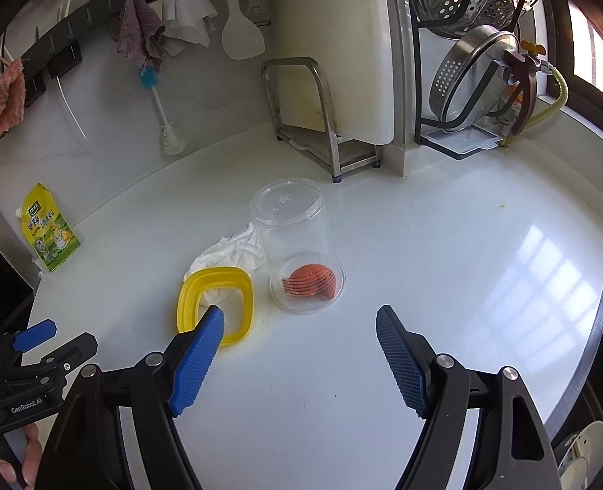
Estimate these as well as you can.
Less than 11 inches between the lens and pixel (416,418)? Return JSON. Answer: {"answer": true}
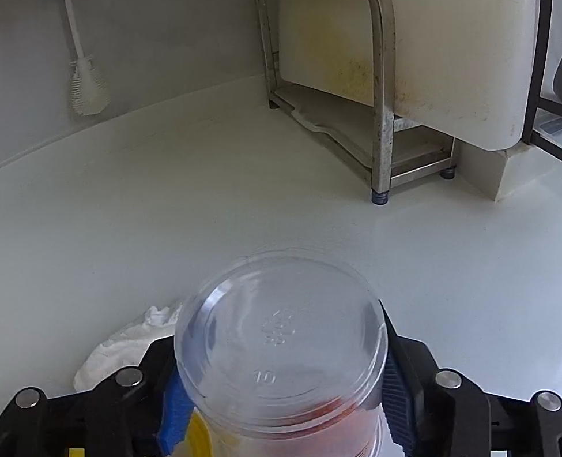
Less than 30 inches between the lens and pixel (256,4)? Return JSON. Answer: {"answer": true}
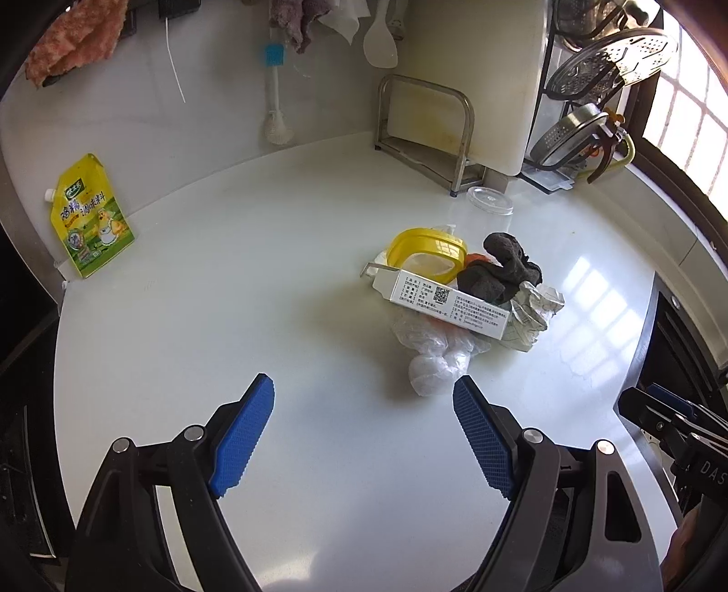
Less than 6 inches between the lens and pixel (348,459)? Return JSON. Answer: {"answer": false}
